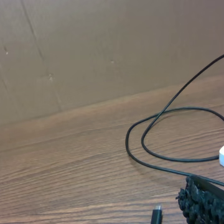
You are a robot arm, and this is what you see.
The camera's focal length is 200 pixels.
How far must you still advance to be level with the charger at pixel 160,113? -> Close to 34.5 cm.
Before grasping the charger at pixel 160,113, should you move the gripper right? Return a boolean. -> True
